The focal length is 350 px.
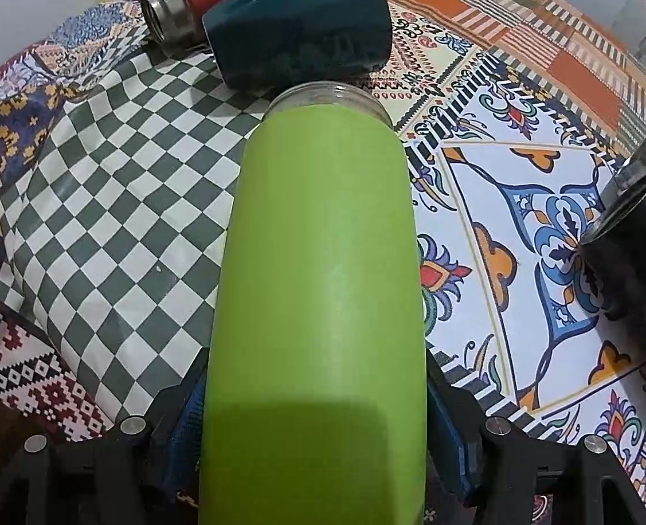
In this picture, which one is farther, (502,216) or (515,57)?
(515,57)

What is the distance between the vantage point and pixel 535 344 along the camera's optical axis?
0.447 feet

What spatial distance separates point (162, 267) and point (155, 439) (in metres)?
0.086

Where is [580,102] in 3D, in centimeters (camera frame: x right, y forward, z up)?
(48.0, 47.8, 29.9)

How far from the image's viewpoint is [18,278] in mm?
134

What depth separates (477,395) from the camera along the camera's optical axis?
0.417ft

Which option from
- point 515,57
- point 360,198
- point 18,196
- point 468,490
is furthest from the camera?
point 515,57

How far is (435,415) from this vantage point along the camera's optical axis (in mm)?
84

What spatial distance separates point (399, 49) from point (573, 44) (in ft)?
2.475

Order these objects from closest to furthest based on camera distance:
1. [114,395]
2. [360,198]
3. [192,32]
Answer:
[360,198] → [114,395] → [192,32]

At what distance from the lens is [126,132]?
17.0 centimetres

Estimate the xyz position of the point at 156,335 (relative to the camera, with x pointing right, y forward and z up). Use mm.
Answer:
(-66, 128, -29)

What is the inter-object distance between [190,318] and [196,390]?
4.8 centimetres

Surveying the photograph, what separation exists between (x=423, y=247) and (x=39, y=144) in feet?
0.763

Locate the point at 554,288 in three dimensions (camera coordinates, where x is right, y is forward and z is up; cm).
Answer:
(11.4, 14.8, -1.2)

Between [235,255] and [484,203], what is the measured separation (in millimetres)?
127

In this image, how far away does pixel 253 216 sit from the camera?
0.097m

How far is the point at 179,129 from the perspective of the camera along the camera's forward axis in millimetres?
170

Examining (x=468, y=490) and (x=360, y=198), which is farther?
(x=360, y=198)

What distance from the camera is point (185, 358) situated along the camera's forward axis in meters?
0.126

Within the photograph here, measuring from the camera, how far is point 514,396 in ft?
0.417

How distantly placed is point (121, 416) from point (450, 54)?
11.53 inches
